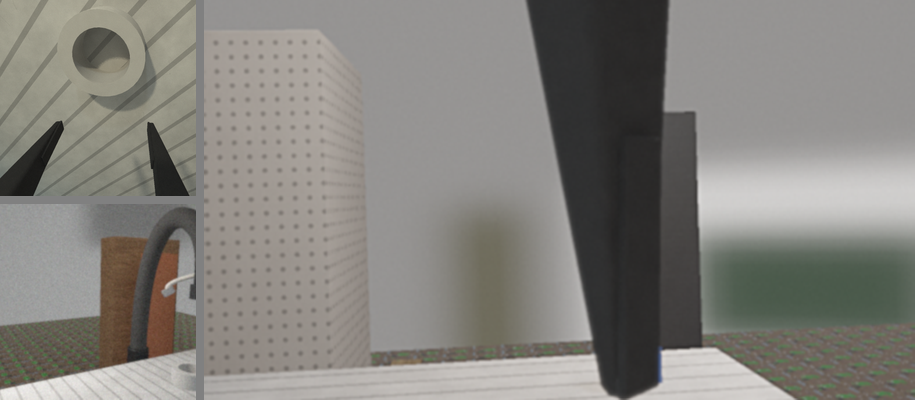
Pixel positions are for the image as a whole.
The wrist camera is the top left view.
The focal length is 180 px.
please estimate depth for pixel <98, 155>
0.404 meters
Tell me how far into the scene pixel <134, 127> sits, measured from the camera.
0.341 meters
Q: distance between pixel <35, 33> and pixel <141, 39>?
0.167 meters
